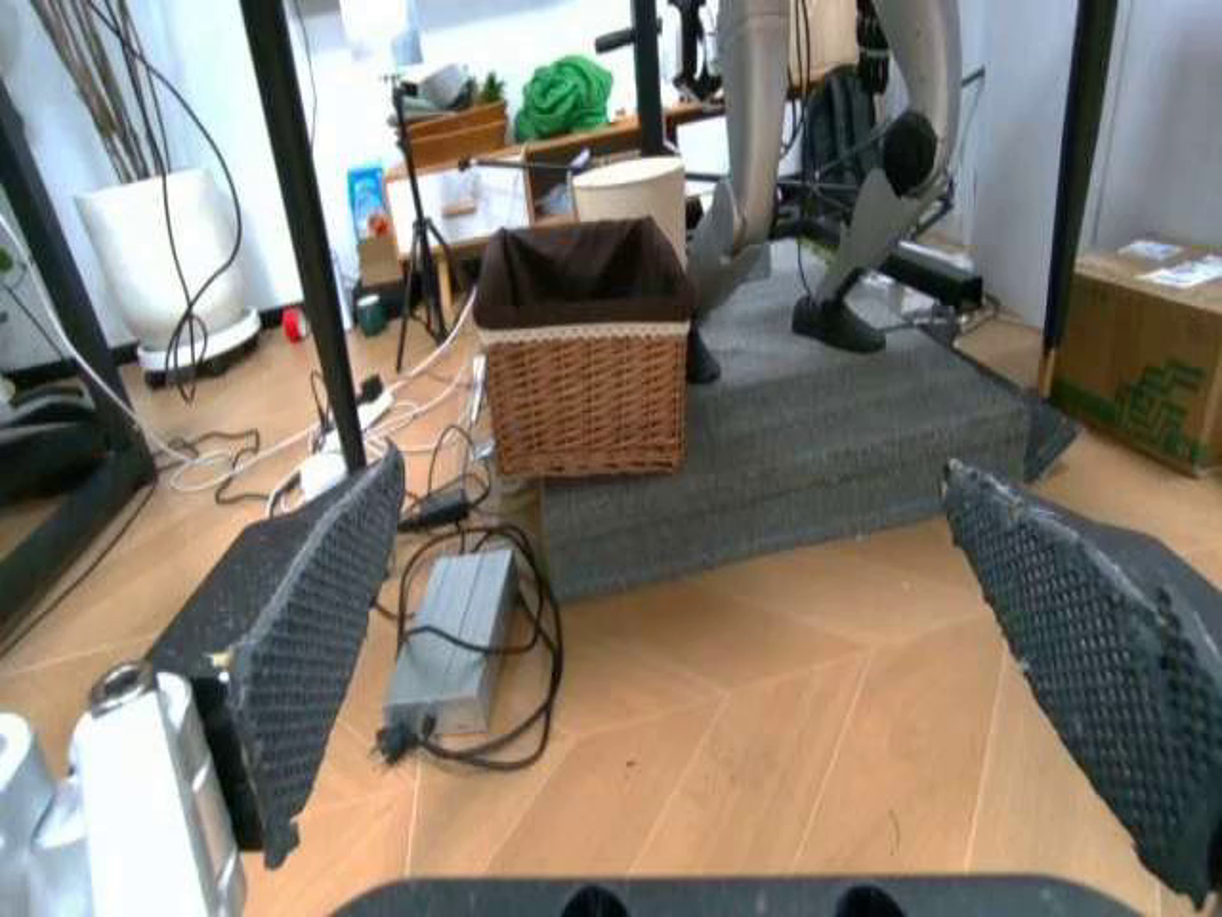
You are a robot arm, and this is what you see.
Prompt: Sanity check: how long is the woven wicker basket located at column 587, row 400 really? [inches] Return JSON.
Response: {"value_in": 11.4}

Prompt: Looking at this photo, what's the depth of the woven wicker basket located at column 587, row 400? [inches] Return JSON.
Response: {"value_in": 36.3}

